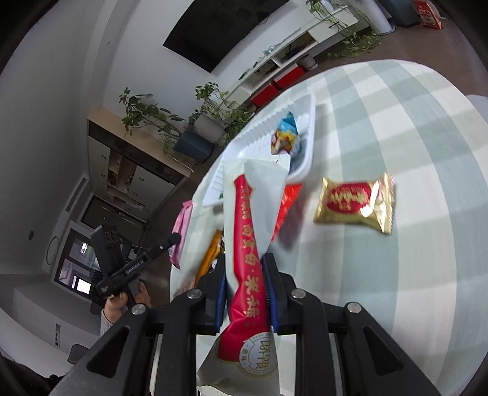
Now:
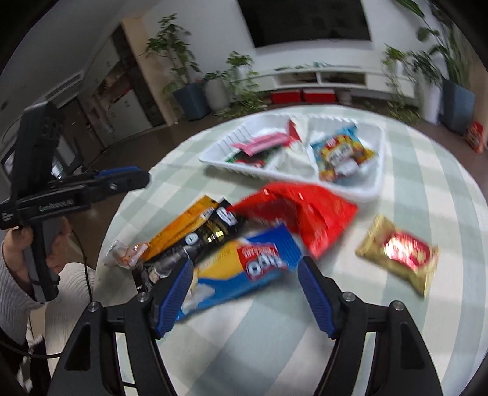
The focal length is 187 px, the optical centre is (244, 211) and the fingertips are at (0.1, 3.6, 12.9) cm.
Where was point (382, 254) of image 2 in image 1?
[330, 213]
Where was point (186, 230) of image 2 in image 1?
[212, 259]
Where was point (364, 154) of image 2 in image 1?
[289, 141]
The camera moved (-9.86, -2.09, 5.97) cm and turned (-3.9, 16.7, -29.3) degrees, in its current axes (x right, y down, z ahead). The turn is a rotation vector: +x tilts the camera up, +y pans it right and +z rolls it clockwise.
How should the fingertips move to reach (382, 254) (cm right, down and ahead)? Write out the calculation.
In image 1: (330, 213)
Lens distortion: too large to triangulate
Estimated depth ~ 13.1 cm
Right of the camera ~ 12.3 cm
Down from the camera ~ 3.8 cm
From the fingertips = (right, down, depth) - fingertips = (12.3, 3.8, 13.1) - (0.1, 3.6, 12.9) = (12.2, 0.2, 0.2) cm
Between the fingers? no
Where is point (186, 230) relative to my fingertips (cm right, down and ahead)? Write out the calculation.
In image 1: (212, 259)
Lens distortion: small
With the camera's turn undone = (212, 259) rotated by (3.9, -16.7, 29.3) degrees = (135, 212)
Disparity in x = 135 - 186 = -51 px
Pixels from centre = 135 - 244 = -109 px
Depth = (focal length * move right - pixels from centre * move ahead) / disparity = (187 * (-9.86) - (-109) * 5.97) / (-51) = (-1843.82 - (-650.73)) / (-51) = -1193.09 / (-51) = 23.4 cm
Right of the camera ~ -7.5 cm
Down from the camera ~ 2.5 cm
From the fingertips = (right, down, depth) - fingertips = (-7.5, 2.5, 23.4) - (0.1, 3.6, 12.9) = (-7.6, -1.1, 10.5) cm
Between the fingers? no
